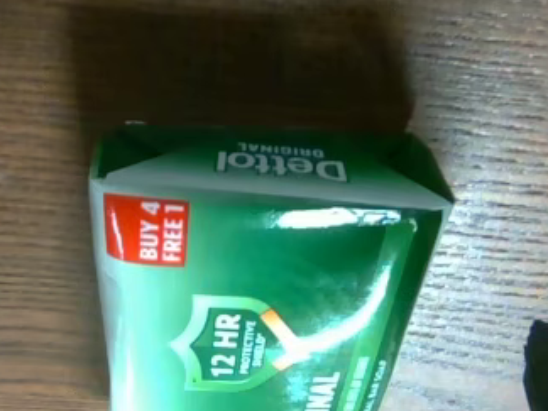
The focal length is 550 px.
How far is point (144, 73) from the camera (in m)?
0.10
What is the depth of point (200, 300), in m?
0.09
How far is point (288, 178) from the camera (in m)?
0.08
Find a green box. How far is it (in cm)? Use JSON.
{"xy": [266, 229], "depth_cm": 8.2}
